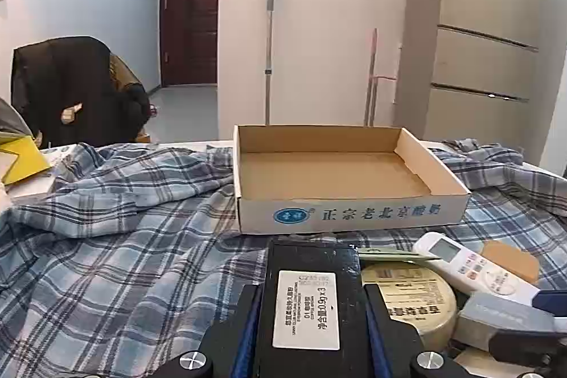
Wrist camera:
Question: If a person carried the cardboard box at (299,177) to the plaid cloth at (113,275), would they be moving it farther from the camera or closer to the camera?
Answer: Closer

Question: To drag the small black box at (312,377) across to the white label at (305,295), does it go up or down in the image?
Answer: Up

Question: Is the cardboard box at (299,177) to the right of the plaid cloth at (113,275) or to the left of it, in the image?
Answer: Right

